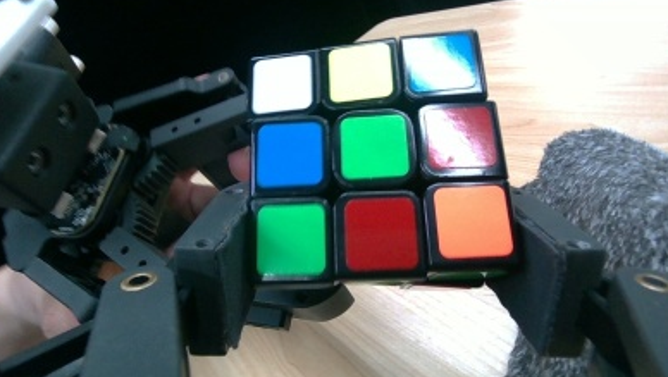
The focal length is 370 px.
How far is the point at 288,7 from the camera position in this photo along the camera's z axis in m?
1.15

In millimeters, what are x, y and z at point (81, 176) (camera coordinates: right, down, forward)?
(-92, -4, 137)

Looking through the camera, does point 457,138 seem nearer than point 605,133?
Yes

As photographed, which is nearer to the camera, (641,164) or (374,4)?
(641,164)

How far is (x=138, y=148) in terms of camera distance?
147 mm

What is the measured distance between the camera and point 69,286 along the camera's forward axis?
0.13 meters

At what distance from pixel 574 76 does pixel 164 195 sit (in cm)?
31.0

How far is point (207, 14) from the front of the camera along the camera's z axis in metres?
0.99

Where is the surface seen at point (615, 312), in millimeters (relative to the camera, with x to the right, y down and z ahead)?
(46, 20, 60)

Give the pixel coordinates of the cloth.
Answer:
(612, 202)

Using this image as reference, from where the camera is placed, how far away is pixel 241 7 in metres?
1.05

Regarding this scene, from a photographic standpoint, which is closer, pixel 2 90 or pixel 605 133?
pixel 2 90

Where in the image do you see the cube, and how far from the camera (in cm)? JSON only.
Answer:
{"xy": [376, 159], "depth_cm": 8.2}

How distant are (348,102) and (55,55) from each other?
0.11 meters

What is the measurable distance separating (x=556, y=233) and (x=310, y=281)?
4.9 cm

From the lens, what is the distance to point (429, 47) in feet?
0.29

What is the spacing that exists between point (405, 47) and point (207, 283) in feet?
0.22

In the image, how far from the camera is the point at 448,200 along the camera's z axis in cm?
7.8

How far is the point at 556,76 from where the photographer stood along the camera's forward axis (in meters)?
0.30
